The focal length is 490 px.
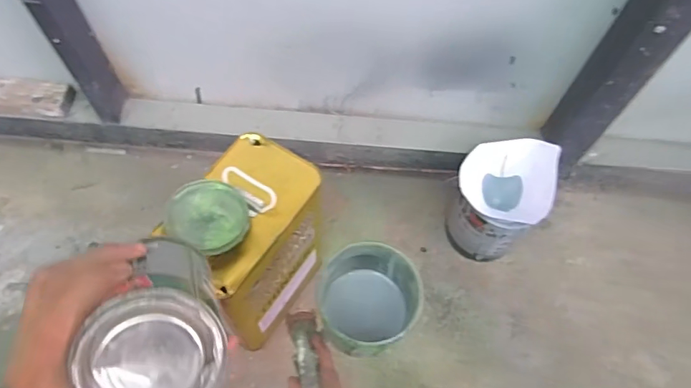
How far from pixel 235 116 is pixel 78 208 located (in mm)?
299

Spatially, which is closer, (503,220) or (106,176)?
(503,220)

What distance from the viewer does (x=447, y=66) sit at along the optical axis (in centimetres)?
63.5

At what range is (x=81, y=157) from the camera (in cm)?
79.7

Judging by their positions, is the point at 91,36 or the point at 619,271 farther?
the point at 619,271

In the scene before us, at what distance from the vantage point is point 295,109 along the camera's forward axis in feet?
2.30

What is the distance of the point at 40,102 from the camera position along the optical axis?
66.4cm

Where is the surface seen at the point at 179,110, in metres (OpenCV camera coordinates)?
(-0.234, -0.118, 0.690)

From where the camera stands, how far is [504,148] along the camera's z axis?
65.0 cm

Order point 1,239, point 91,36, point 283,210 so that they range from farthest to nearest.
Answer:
point 1,239, point 91,36, point 283,210

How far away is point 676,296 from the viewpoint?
74.9 cm

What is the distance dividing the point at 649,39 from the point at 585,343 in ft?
1.43

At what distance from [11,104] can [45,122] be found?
0.04 meters

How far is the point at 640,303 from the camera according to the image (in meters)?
0.75

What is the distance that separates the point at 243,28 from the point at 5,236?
1.572ft

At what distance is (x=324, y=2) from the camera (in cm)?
62.1

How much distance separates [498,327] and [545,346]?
2.77 inches

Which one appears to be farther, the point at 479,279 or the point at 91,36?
the point at 479,279

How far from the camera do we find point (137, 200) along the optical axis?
0.77m

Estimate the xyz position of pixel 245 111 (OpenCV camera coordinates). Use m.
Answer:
(-0.146, -0.121, 0.716)

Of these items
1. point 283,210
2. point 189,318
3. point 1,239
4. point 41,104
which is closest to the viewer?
point 189,318

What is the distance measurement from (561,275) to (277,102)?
502 mm

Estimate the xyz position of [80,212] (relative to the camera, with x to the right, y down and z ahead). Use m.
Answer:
(-0.414, 0.030, 0.766)
